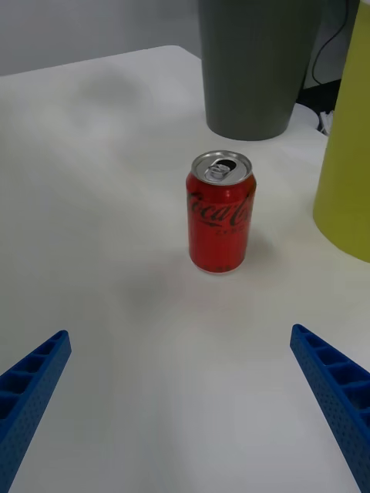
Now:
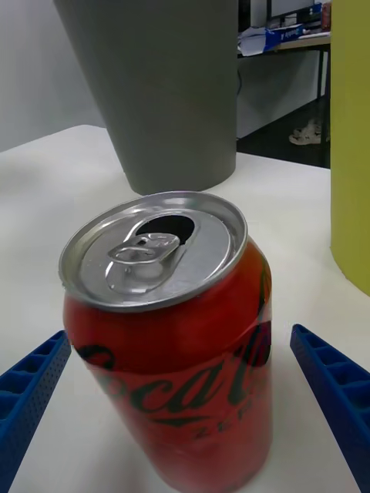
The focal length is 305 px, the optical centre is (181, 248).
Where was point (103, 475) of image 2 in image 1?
[168, 261]
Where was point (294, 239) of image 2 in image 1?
[298, 190]
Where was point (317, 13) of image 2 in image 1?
out of view
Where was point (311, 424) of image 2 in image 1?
[261, 267]
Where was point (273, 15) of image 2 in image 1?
out of view
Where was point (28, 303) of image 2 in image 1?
[132, 183]
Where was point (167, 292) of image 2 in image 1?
[222, 182]
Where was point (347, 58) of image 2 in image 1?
[340, 100]
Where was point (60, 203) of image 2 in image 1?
[152, 122]
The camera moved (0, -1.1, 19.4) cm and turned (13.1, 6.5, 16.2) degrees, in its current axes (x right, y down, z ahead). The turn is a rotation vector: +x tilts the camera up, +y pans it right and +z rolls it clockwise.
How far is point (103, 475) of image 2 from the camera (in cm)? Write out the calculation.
In image 1: (168, 261)
Lens distortion: too large to triangulate
Estimated depth ~ 15.2 cm
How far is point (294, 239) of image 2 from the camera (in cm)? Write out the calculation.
In image 1: (298, 190)
Lens distortion: small
Without the rotation = (298, 190) rotated by (-13.1, -6.5, -16.2) degrees = (248, 237)
Shift in x = 248 - 294 = -46 px
Pixels from centre = 248 - 181 = 67 px
Depth = (focal length * move right - pixels from centre * move ahead) / shift = (305 * 0 - 67 * 19.4) / (-46) = (0 - 1299.8) / (-46) = -1299.8 / (-46) = 28.3 cm
